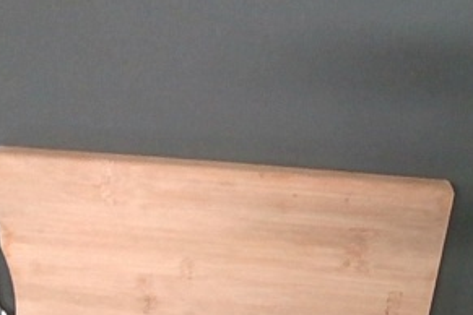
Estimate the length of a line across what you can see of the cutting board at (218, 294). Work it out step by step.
True size: about 32.4 cm
Endpoints: (12, 278), (428, 312)
Apparent size = sqrt((428 - 12)^2 + (312 - 278)^2) = 417 px
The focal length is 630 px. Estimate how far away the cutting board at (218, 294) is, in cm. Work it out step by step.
Depth = focal length * true size / apparent size = 630 * 32.4 / 417 = 48.9 cm
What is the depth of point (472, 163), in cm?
41.8
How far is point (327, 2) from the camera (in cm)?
38.7
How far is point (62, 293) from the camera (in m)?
0.507
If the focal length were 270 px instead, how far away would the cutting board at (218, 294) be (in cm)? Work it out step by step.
Depth = focal length * true size / apparent size = 270 * 32.4 / 417 = 21.0 cm
